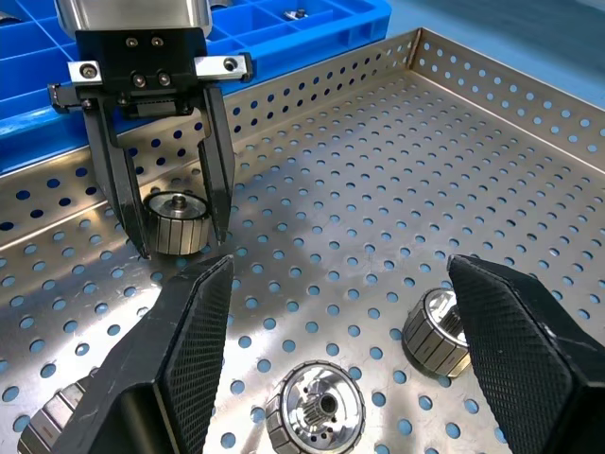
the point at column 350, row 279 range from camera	0.214m
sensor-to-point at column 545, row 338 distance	0.063m
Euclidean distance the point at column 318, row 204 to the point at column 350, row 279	0.060m
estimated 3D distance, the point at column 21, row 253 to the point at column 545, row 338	0.245m
